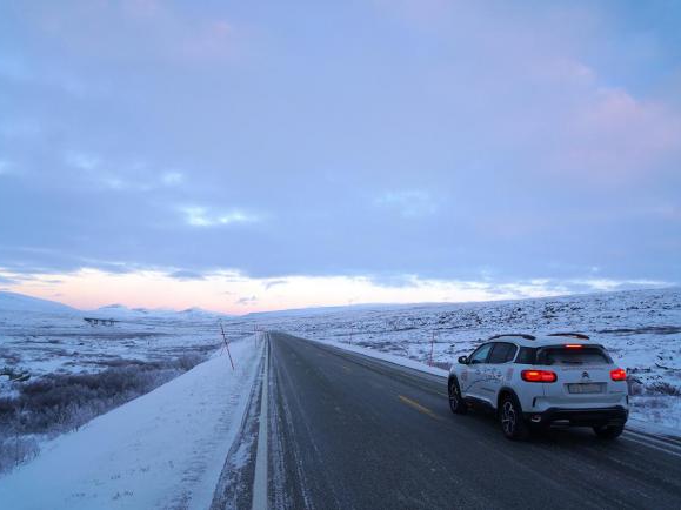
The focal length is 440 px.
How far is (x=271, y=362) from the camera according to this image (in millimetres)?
23407

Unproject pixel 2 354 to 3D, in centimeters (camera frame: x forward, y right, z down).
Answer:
(3453, -2724, 804)

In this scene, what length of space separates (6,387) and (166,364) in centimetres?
1077

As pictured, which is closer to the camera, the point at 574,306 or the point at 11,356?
the point at 11,356

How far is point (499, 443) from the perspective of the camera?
7572 mm

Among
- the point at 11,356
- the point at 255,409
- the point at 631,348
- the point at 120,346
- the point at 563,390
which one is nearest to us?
the point at 563,390

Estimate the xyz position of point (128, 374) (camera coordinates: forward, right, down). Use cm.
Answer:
(2121, -1043, 589)

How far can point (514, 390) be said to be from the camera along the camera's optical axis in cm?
791

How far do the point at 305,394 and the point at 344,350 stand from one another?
20.8 metres

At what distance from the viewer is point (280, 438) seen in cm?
770

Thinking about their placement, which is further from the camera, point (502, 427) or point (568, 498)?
point (502, 427)

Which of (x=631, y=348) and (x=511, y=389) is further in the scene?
(x=631, y=348)

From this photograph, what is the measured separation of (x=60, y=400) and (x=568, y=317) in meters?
46.1

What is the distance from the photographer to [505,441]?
776cm

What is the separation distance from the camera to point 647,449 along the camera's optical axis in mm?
7165

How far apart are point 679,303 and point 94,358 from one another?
58874 mm

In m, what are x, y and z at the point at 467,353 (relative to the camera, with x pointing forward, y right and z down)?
(26.46, 7.66, 5.96)

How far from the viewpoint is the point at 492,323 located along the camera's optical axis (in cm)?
5081

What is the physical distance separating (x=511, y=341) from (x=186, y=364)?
24.2 meters

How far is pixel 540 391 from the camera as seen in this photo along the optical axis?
7.48m

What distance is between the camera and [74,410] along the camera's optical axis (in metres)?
13.7

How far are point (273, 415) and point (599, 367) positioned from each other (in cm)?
656

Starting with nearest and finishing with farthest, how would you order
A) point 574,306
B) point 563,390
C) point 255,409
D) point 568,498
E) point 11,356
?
point 568,498 → point 563,390 → point 255,409 → point 11,356 → point 574,306
